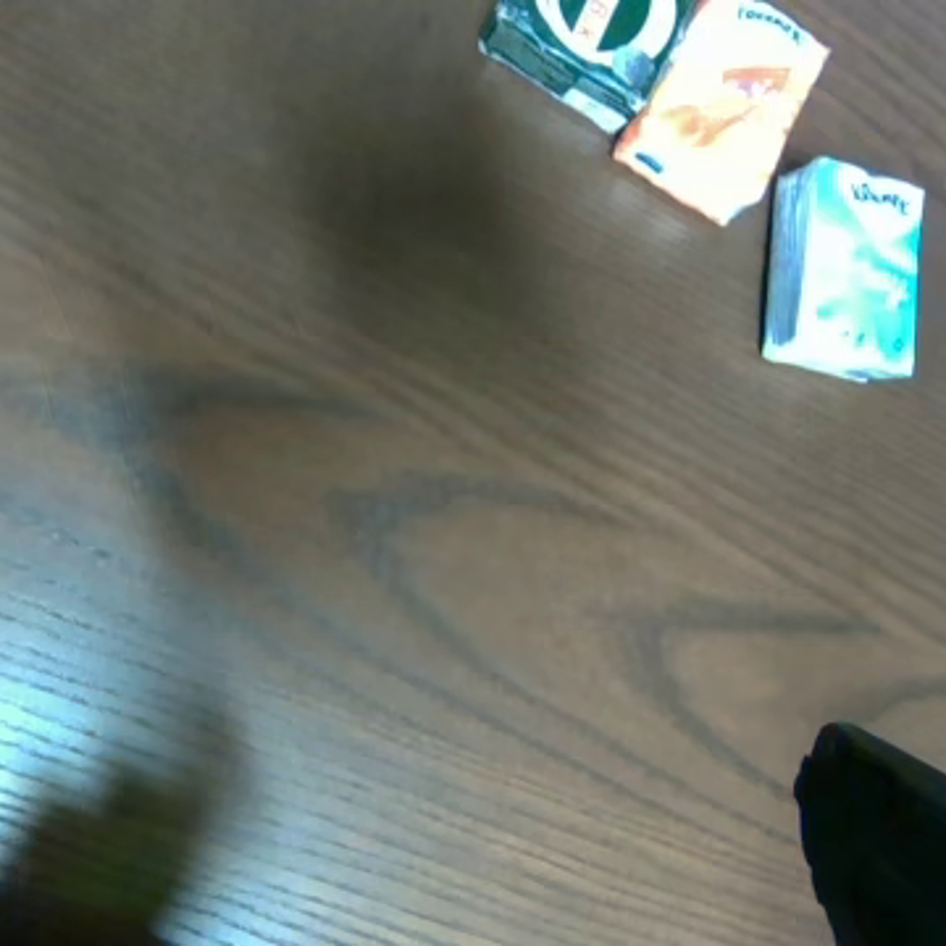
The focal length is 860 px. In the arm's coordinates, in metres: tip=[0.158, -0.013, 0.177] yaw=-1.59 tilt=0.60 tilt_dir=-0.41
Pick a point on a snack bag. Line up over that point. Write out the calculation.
Snack bag: at (705, 135)
Going straight down, the gripper lands at: (234, 631)
Error right in the image ≈ 0.159 m
Error up in the image ≈ 0.173 m
Image right, in the arm's axes = (cos(yaw), sin(yaw)) = (cos(-1.59), sin(-1.59)) = (-0.019, -1.000)
Image up, in the arm's axes = (-sin(yaw), cos(yaw)) = (1.000, -0.019)
Move = error right × image right + error up × image up = 0.159 × (-0.019, -1.000) + 0.173 × (1.000, -0.019) = (0.170, -0.162) m
Goal = tip + move = (0.158, -0.013) + (0.170, -0.162) = (0.328, -0.175) m
Distance to move = √(0.170² + (-0.162)²) = 0.235 m
Lined up to begin with (within 0.02 m)? 0.235 ≥ 0.02, so no
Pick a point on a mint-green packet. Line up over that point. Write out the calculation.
Mint-green packet: at (589, 48)
Going straight down, the gripper lands at: (234, 631)
Error right in the image ≈ 0.113 m
Error up in the image ≈ 0.197 m
Image right, in the arm's axes = (cos(yaw), sin(yaw)) = (cos(-1.59), sin(-1.59)) = (-0.019, -1.000)
Image up, in the arm's axes = (-sin(yaw), cos(yaw)) = (1.000, -0.019)
Move = error right × image right + error up × image up = 0.113 × (-0.019, -1.000) + 0.197 × (1.000, -0.019) = (0.195, -0.117) m
Goal = tip + move = (0.158, -0.013) + (0.195, -0.117) = (0.353, -0.130) m
Distance to move = √(0.195² + (-0.117)²) = 0.227 m
Lined up to begin with (within 0.02 m)? 0.227 ≥ 0.02, so no
